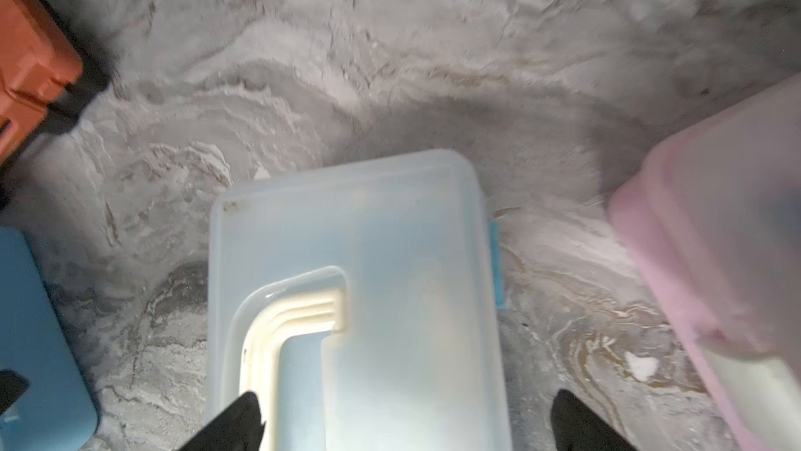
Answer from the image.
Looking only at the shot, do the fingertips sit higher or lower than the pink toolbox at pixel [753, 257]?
Lower
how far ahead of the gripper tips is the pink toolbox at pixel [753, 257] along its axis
Around 6.4 cm
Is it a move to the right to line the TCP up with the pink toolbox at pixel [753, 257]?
Yes
